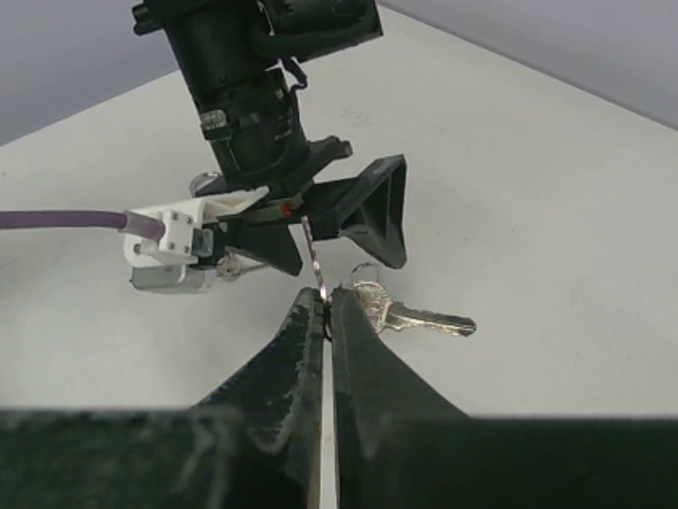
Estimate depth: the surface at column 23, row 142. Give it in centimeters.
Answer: 73.8cm
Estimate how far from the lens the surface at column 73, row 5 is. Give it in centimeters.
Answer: 78.2cm
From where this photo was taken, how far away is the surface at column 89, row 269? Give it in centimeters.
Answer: 58.1cm
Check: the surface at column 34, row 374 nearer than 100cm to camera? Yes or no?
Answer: yes
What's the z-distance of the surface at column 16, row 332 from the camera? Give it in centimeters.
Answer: 53.5cm
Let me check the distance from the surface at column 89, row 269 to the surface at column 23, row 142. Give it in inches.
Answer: 10.2in
